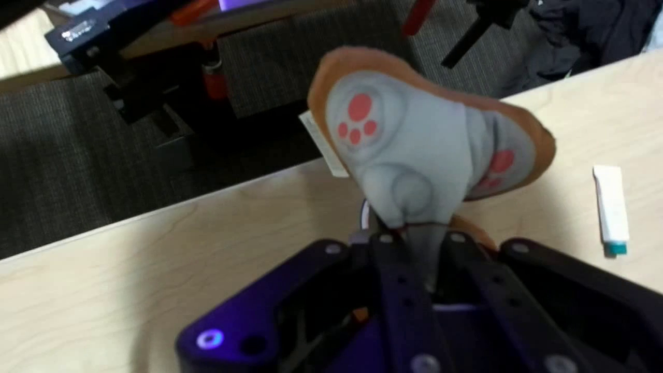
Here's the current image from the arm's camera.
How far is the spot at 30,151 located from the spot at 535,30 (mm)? about 1502 mm
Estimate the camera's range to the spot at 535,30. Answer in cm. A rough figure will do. about 122 cm
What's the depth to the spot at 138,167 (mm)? about 992 mm
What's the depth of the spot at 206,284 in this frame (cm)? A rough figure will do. about 26 cm
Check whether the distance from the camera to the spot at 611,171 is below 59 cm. yes
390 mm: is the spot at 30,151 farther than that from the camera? yes
